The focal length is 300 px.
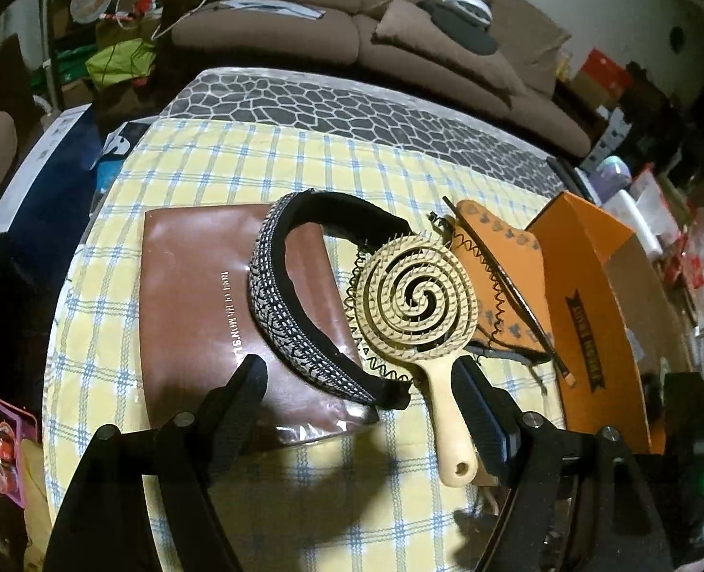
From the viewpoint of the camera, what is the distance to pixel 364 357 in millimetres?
197

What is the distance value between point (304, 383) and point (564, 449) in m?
0.14

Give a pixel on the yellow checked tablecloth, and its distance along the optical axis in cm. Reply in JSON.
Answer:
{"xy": [207, 173], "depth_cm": 23.7}

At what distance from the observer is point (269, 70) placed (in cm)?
37.4

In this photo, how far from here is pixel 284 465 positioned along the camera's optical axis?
0.15 meters

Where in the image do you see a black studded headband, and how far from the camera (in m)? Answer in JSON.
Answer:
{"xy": [284, 287], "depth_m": 0.154}

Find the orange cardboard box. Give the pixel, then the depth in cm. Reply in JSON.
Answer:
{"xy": [598, 307], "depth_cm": 19.7}

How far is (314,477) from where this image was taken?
150mm

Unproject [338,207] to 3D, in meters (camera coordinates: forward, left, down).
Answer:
(0.211, 0.010, -0.057)

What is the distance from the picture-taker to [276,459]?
0.489ft

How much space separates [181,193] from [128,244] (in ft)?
0.22

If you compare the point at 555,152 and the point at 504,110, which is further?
the point at 555,152

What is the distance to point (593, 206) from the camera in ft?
0.85

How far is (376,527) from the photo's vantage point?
0.461 ft

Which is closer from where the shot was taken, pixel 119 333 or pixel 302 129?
pixel 119 333

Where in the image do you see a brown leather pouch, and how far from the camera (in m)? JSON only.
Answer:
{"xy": [201, 307], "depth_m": 0.171}

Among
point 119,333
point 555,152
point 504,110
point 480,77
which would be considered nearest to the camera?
point 119,333

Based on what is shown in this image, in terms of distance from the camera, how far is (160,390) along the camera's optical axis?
140mm

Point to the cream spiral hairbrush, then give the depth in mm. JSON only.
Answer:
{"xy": [417, 302], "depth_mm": 204}

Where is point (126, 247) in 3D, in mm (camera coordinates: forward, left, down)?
(179, 173, -29)

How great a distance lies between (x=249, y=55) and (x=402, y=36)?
459 millimetres
